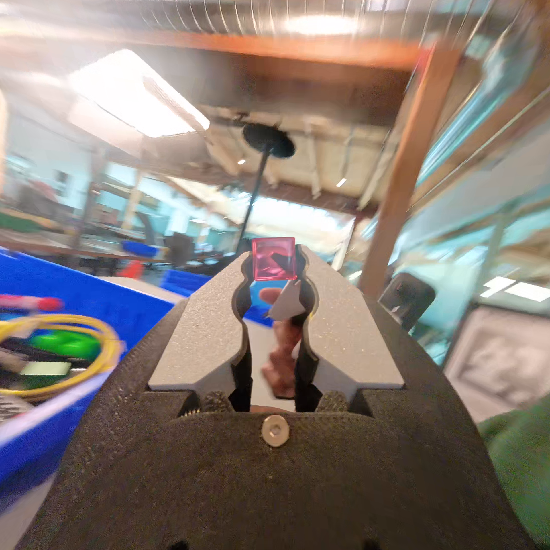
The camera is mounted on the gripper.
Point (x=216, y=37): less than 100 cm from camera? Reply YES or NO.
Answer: NO
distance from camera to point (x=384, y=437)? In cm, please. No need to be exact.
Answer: 5
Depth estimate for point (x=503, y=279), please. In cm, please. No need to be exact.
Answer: 260
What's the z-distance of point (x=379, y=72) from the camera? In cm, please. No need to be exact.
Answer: 192
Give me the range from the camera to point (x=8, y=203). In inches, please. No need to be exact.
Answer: 105
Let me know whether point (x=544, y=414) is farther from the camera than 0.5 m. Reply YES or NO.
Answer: NO
